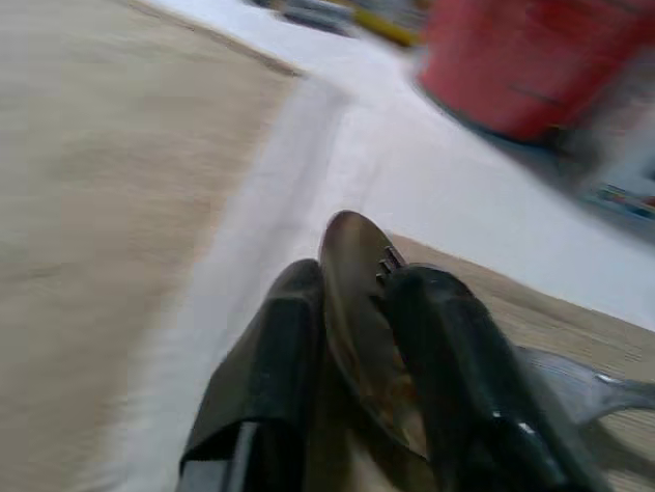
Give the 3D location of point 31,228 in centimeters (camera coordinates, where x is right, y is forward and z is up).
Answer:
(-6.9, 9.6, 0.4)

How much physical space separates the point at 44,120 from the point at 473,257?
14.0cm

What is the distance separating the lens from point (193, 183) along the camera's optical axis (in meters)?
0.12

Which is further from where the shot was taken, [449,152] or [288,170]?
[449,152]

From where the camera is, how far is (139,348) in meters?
0.09

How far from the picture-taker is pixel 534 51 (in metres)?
0.18

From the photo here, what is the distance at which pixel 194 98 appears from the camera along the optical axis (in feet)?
0.50

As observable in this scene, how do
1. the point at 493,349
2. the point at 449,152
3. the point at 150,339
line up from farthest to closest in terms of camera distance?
the point at 449,152, the point at 150,339, the point at 493,349

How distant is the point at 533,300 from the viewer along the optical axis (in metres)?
0.13

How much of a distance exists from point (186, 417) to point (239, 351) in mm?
17

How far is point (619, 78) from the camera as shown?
0.18m

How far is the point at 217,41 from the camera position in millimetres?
190

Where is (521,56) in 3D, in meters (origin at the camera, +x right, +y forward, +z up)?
(0.088, 0.185, 0.085)

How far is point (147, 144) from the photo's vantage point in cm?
12.8

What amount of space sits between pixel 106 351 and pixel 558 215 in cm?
17.8

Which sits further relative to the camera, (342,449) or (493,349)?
(342,449)

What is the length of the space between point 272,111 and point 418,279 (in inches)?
4.15

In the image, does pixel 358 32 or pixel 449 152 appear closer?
pixel 449 152

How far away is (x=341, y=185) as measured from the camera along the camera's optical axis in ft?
0.48

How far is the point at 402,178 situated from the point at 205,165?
2.99 inches

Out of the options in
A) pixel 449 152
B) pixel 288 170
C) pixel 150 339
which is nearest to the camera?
pixel 150 339

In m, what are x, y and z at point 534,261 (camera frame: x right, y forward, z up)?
(0.075, 0.150, -0.006)

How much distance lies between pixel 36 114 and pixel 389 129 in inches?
5.21
